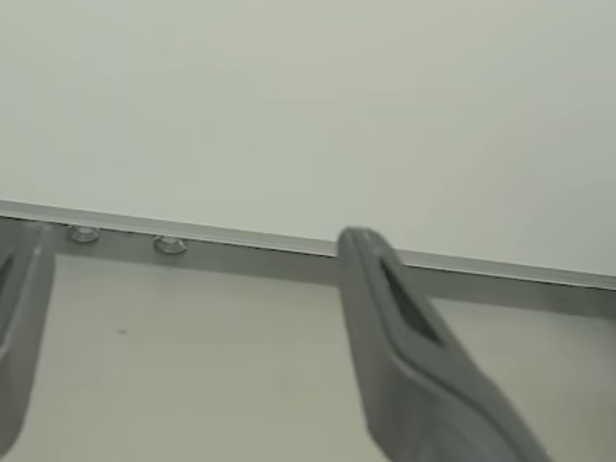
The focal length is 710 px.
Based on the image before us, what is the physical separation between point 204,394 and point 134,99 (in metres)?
0.305

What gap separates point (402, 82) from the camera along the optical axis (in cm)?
71.7

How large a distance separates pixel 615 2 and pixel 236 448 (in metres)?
0.539

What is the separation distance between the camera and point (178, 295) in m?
0.815

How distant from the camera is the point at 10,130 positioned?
2.241ft

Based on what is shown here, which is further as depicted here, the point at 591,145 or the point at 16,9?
the point at 591,145

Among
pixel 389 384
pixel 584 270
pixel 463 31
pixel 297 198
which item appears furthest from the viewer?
pixel 584 270

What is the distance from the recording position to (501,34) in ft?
2.304

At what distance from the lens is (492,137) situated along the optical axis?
0.767 metres

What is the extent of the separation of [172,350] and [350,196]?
0.255 m

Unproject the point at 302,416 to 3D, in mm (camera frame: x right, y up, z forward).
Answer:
(-5, -188, 720)

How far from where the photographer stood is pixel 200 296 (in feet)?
2.703

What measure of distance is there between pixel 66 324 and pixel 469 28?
19.67 inches

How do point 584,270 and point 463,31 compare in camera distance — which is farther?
point 584,270

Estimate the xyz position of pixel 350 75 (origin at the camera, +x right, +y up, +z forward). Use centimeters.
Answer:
(3.9, 15.0, 70.3)

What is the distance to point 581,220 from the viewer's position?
84.6 centimetres

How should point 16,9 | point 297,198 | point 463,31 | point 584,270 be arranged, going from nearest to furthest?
1. point 16,9
2. point 463,31
3. point 297,198
4. point 584,270

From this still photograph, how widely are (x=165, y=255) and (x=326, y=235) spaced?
0.677 feet

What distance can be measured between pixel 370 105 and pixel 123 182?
10.45 inches

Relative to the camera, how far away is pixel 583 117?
767 mm

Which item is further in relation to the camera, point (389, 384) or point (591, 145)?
point (591, 145)

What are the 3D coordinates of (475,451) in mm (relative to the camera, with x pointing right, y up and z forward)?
(18, -24, 81)

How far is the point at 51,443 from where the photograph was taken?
24.00 inches
